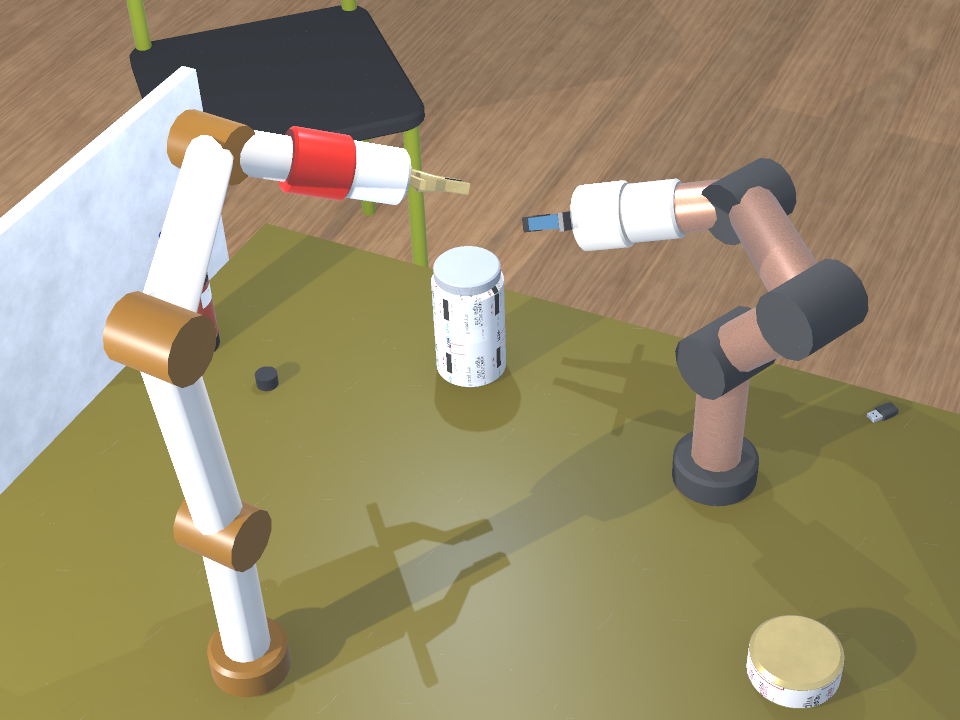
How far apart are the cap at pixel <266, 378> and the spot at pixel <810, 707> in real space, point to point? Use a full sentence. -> Going straight from the cap at pixel <266, 378> to the spot at pixel <810, 707> covers 70 cm.
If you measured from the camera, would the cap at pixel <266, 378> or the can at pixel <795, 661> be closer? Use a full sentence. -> Of the cap at pixel <266, 378> and the can at pixel <795, 661>, the one in front from the camera's view is the can.
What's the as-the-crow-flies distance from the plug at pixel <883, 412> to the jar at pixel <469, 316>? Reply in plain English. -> Straight-line distance, the plug at pixel <883, 412> to the jar at pixel <469, 316>: 46 cm.
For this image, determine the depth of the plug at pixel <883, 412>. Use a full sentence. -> The range from the camera to the plug at pixel <883, 412> is 165 cm.
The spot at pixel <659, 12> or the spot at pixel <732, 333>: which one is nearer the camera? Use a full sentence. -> Of the spot at pixel <659, 12> and the spot at pixel <732, 333>, the camera is closer to the spot at pixel <732, 333>.
